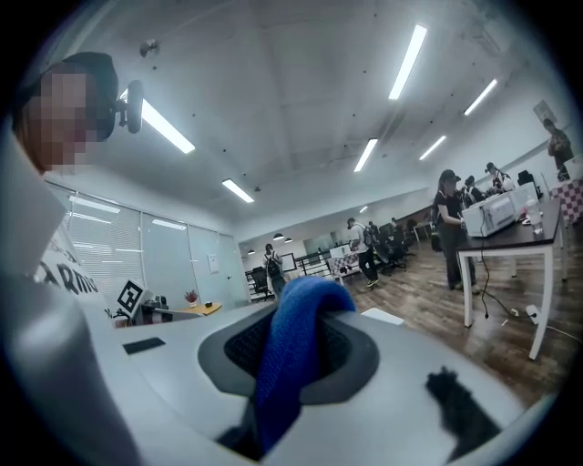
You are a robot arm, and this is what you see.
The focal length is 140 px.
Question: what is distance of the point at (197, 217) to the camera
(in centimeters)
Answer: 295.9 cm

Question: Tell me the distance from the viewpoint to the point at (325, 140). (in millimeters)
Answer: 3095 mm

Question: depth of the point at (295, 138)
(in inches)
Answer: 114.4 in

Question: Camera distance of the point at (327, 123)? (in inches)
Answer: 101.6 in

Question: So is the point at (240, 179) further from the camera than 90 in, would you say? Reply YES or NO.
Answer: YES

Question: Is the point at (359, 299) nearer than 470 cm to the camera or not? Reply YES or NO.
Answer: YES

